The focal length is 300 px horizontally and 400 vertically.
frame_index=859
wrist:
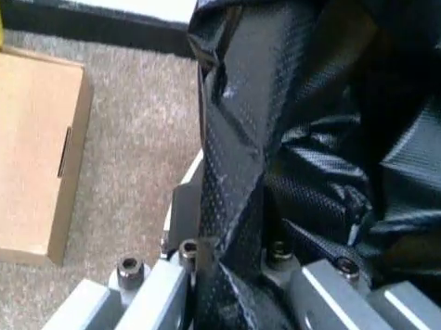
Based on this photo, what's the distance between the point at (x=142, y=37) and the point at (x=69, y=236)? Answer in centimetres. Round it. 25 cm
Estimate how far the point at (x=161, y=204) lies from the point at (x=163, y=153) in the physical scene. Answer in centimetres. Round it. 6 cm
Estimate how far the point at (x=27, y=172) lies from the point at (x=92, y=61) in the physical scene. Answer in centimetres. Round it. 19 cm
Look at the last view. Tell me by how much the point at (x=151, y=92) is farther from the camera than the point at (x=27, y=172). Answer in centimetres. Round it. 14 cm
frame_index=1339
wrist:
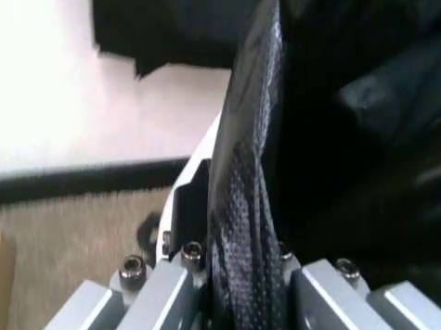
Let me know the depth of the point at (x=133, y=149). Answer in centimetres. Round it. 50 cm
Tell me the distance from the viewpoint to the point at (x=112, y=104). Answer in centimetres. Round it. 44 cm
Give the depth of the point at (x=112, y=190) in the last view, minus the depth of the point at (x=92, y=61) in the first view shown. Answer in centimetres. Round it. 8 cm
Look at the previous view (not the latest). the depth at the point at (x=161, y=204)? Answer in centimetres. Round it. 40 cm
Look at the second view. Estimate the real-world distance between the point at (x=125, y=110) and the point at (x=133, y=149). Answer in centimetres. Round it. 6 cm
